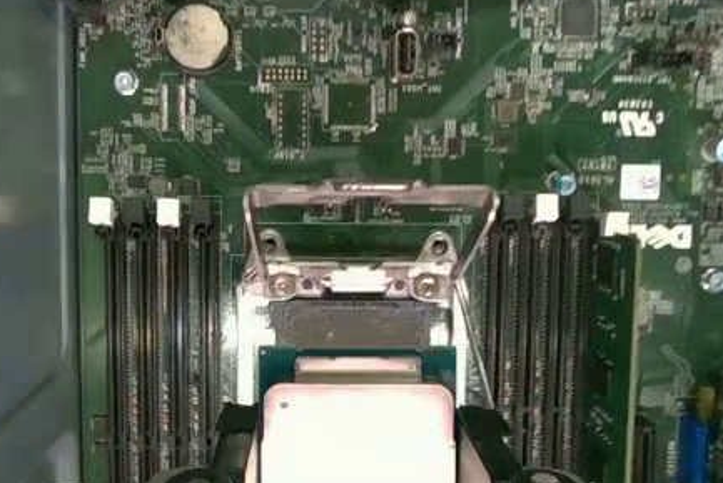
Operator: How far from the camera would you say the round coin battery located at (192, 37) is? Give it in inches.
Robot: Roughly 8.2 inches from the viewpoint.
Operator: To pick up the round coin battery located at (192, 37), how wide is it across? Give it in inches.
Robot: The round coin battery located at (192, 37): about 0.8 inches.
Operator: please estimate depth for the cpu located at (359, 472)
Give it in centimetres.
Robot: About 14.2 centimetres.
